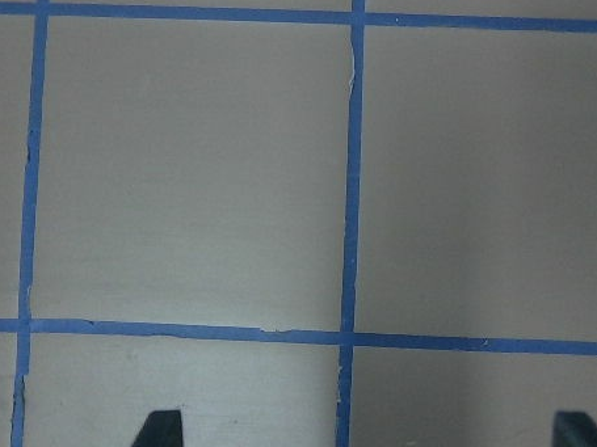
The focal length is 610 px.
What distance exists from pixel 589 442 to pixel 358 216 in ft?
1.058

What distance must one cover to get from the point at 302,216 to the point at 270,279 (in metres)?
0.052

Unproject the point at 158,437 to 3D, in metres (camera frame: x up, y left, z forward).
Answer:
(-0.046, 0.030, 0.134)

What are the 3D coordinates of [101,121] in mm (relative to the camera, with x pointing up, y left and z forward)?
(76, 146, 455)

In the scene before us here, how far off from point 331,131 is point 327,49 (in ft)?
0.202

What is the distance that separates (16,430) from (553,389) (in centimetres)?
39.3

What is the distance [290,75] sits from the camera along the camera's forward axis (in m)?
0.448

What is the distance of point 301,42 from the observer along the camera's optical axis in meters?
0.447

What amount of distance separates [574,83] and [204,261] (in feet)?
0.991

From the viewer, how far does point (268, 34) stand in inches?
17.66

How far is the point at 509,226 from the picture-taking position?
439 millimetres

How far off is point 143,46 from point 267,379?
0.864 ft

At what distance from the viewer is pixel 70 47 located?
0.456m

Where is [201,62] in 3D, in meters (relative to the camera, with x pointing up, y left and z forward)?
(0.120, 0.072, 0.451)

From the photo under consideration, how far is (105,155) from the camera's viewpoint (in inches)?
17.90

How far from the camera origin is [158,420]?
141 mm

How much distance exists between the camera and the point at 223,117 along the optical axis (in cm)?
45.0

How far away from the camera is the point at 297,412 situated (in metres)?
0.446
